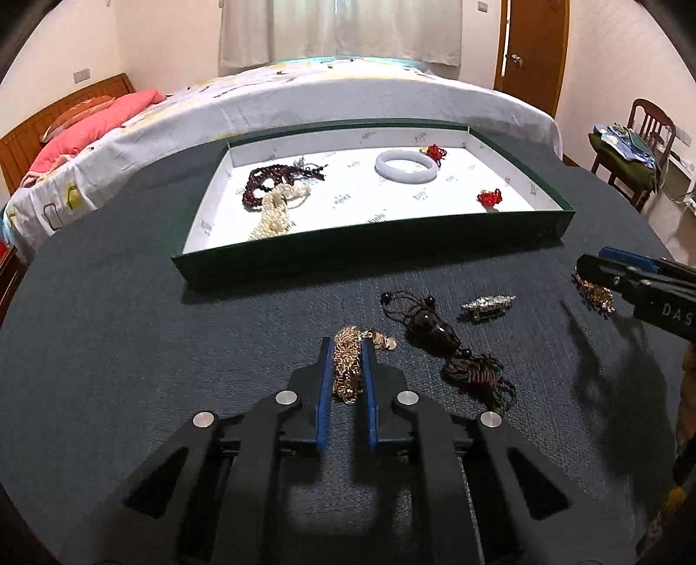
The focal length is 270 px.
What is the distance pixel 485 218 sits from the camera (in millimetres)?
163

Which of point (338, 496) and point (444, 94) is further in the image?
point (444, 94)

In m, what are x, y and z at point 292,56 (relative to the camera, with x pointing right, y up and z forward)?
(-0.367, 1.468, 1.265)

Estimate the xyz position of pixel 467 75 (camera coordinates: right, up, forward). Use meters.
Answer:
(0.910, 1.577, 1.453)

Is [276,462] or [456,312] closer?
[276,462]

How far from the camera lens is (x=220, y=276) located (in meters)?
0.158

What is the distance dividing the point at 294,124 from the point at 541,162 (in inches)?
18.86

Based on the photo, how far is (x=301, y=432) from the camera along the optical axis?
0.063m

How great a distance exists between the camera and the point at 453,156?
307mm

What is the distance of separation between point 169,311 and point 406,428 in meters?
0.168

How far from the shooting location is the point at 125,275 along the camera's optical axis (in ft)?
0.589

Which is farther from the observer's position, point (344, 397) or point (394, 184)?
point (394, 184)

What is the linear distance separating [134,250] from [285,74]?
0.833 meters

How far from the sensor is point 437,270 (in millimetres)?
176

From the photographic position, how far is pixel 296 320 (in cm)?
15.2

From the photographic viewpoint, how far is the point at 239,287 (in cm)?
16.8

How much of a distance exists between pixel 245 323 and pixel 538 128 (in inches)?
30.20

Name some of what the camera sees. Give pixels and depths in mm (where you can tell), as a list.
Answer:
- silver brooch (486, 303): 149 mm
- wooden chair (638, 106)
- gold chain necklace (348, 370)
- tassel (440, 337): 132 mm
